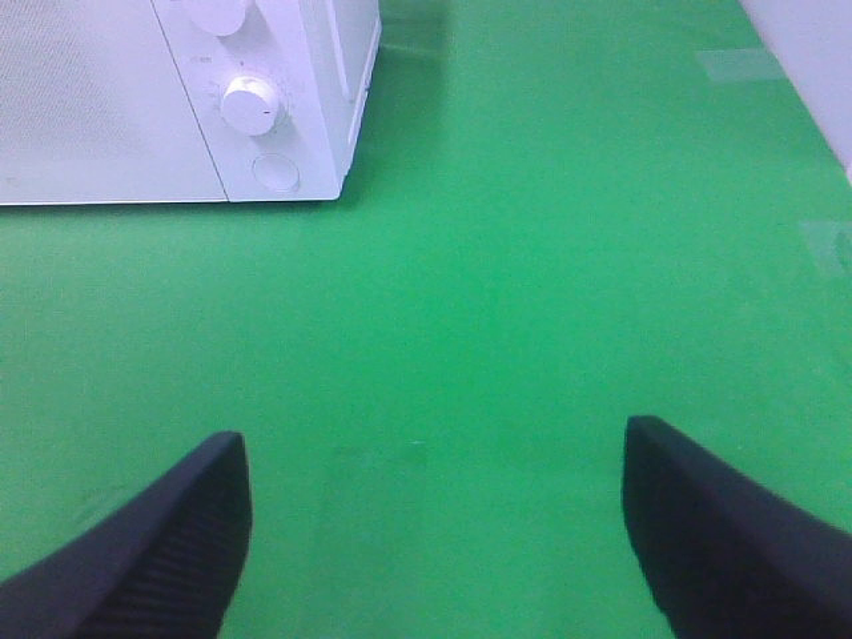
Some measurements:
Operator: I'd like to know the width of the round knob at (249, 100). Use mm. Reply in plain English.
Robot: I'd say 36 mm.
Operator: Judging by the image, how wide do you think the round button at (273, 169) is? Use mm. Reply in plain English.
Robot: 34 mm wide.
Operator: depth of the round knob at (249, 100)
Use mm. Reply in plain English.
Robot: Around 447 mm.
